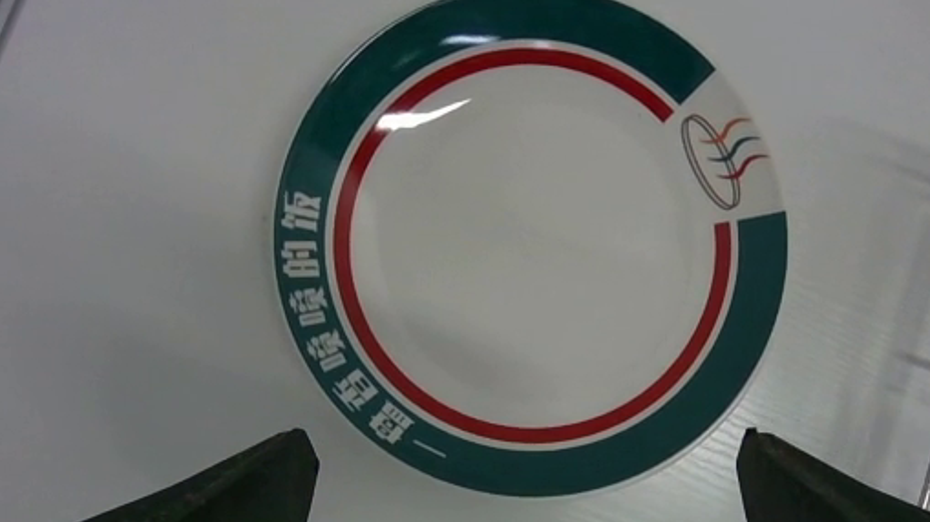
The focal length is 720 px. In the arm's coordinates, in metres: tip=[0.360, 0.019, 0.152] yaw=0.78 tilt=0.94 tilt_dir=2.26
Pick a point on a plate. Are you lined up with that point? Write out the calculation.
Plate: pixel (530, 240)
Where the gripper would land if lowered vertically: (497, 426)
Error right in the picture ≈ 0.014 m
Error up in the picture ≈ 0.076 m
Picture right, in the arm's axes = (cos(yaw), sin(yaw)) = (cos(0.78), sin(0.78)) = (0.711, 0.703)
Picture up, in the arm's axes = (-sin(yaw), cos(yaw)) = (-0.703, 0.711)
Move = error right × picture right + error up × picture up = 0.014 × (0.711, 0.703) + 0.076 × (-0.703, 0.711) = (-0.043, 0.064) m
Goal = tip + move = (0.360, 0.019) + (-0.043, 0.064) = (0.317, 0.083) m
Distance to move = √((-0.043)² + 0.064²) = 0.077 m
Lined up (within 0.02 m)? 0.077 ≥ 0.02, so no
